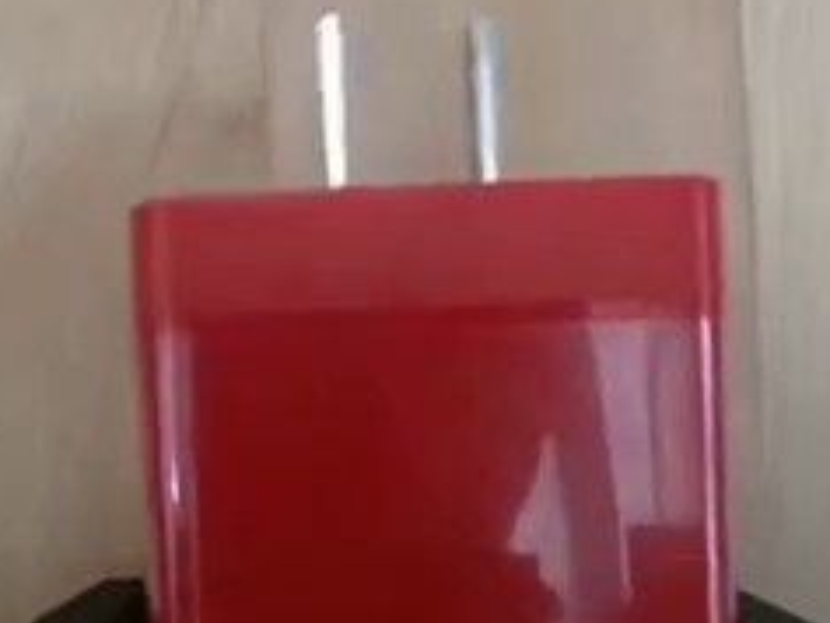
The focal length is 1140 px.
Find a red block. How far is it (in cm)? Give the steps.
Pixel: (432, 351)
Endpoints: (151, 563), (722, 536)
Size in the image = √((722 - 151)² + (563 - 536)²) = 572 px
Physical size ≈ 4.1 cm
Depth = focal length × physical size / size in the image = 1140 × 4.1 / 572 = 8.2 cm
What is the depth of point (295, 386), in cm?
8.1
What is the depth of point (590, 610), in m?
0.08
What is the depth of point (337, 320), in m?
0.08
